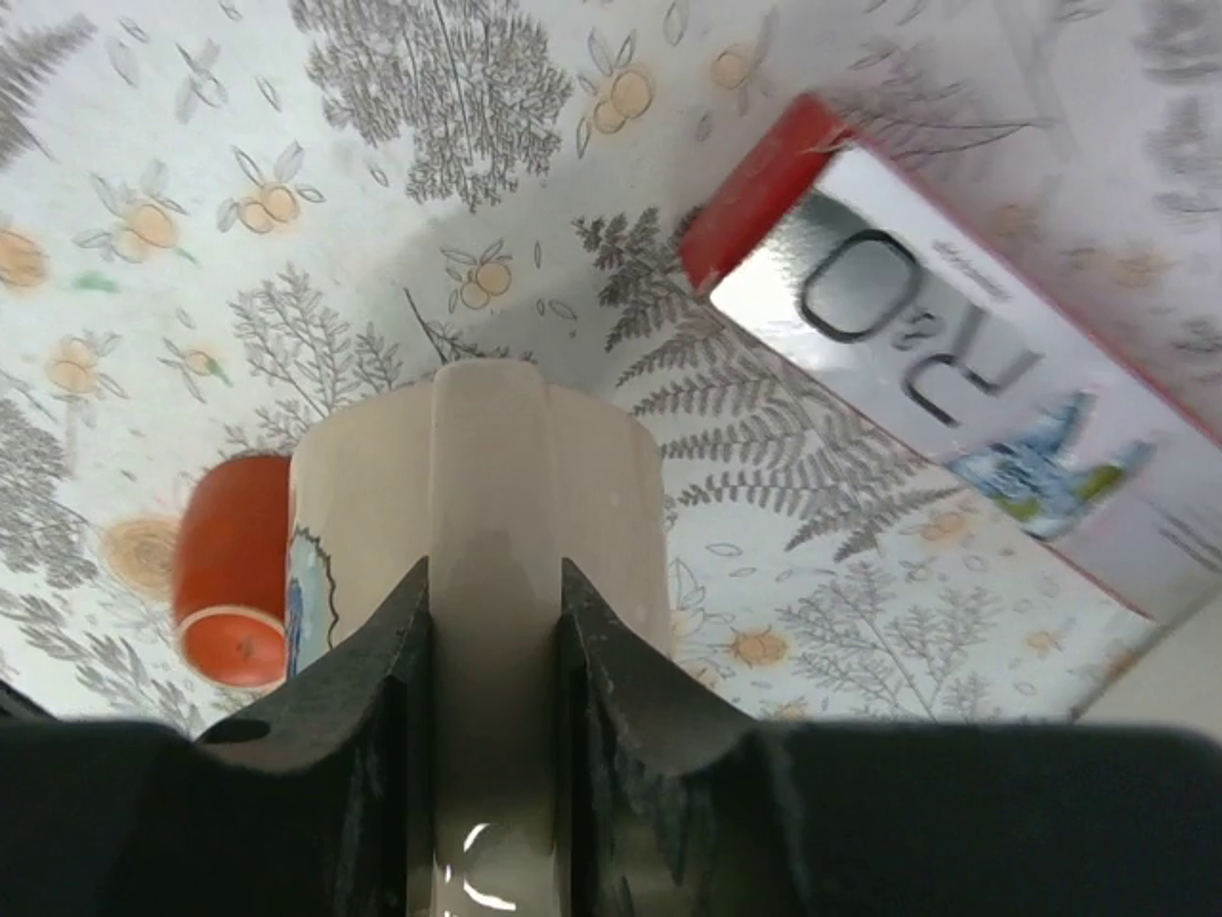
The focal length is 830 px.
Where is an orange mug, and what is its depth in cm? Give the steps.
Location: (237, 514)
Endpoints: (228, 684), (233, 459)
Span in pixels = sqrt((233 - 228)^2 + (684 - 459)^2) = 225 px
True span: about 7.1 cm
Distance from the camera = focal length * true span / span in pixels = 830 * 7.1 / 225 = 26.2 cm
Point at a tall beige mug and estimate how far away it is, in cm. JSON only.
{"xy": [484, 472], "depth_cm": 11.8}
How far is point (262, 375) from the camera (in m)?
0.253
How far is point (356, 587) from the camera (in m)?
0.158
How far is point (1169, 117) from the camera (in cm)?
20.3
